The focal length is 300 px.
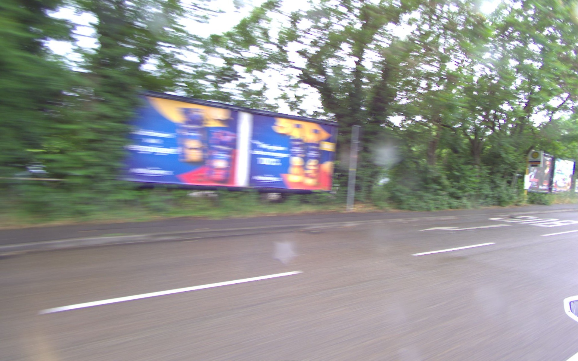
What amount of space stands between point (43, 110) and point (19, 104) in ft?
3.99

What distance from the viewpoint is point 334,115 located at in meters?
12.3

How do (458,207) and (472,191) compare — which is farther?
(472,191)

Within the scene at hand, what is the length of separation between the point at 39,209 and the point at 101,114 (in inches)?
107

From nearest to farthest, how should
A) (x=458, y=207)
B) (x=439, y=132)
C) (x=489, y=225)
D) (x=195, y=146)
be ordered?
(x=195, y=146), (x=489, y=225), (x=458, y=207), (x=439, y=132)

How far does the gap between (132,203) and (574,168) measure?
3662cm

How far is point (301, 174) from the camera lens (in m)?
11.6

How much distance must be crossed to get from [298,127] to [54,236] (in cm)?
802

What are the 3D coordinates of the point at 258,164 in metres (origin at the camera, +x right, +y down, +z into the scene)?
(-1.18, -0.63, 10.76)

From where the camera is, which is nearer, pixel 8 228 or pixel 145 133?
pixel 8 228

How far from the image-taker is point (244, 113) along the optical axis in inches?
410

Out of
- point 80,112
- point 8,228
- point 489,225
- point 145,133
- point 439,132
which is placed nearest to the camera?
point 8,228

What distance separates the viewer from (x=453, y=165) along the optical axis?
1565 cm

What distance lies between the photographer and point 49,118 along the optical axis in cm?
751

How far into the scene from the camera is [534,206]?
17.3 meters

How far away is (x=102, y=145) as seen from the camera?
788 centimetres

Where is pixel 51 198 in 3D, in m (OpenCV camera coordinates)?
(-5.83, 0.36, 7.21)

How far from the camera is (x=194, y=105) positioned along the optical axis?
9619 millimetres

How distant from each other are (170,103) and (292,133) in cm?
435

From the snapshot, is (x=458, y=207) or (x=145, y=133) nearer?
(x=145, y=133)

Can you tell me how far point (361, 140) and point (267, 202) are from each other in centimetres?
445

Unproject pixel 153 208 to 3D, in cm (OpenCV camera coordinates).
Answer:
(-413, 76, 890)

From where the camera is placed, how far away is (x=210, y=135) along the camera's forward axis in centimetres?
994
